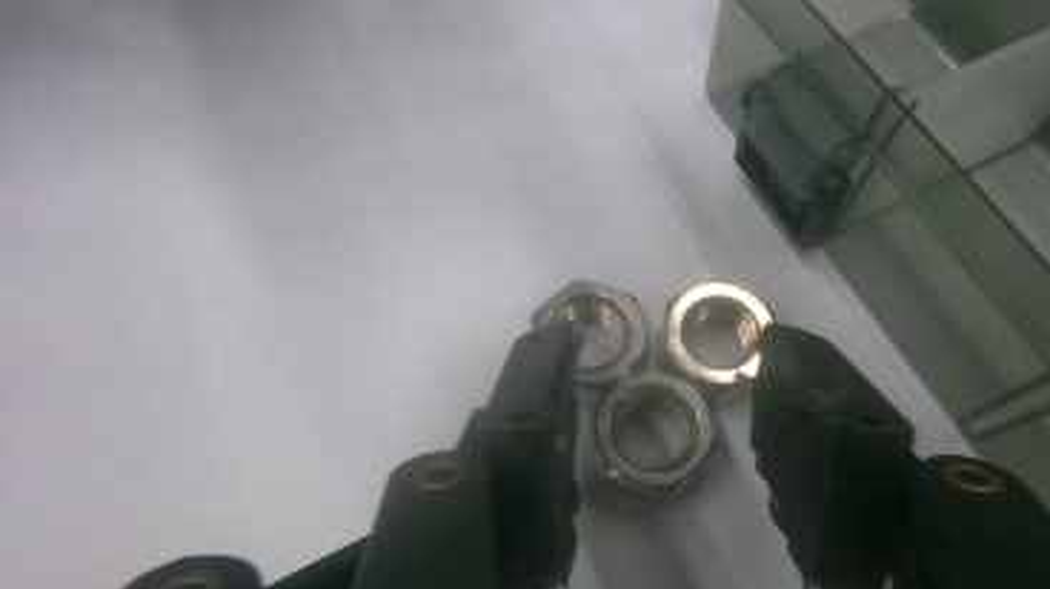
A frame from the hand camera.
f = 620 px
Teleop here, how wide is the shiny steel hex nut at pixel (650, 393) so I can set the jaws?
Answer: Approx. 0.8 inches
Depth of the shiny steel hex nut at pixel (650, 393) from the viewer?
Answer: Approx. 4.4 inches
